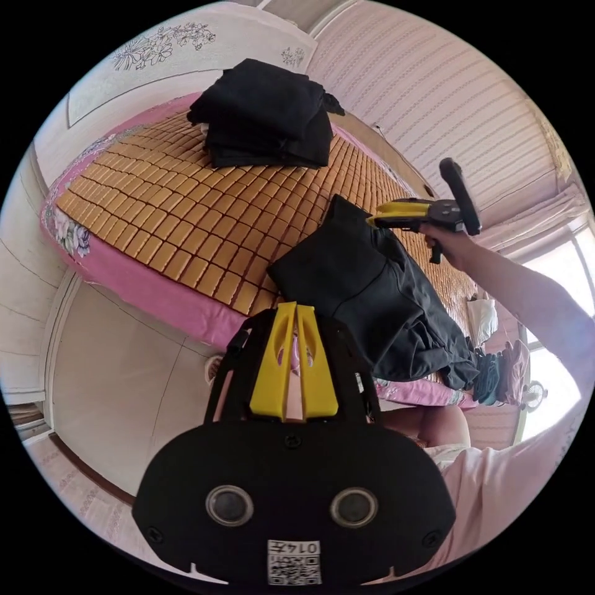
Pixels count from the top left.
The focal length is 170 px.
Determine the distance from the point at (377, 191) to the point at (255, 151). I need it in cm. 42
Find the depth of the point at (255, 151). I need it in cm. 24
Distance from the point at (399, 366) to the point at (300, 210)? I need it in cm. 34
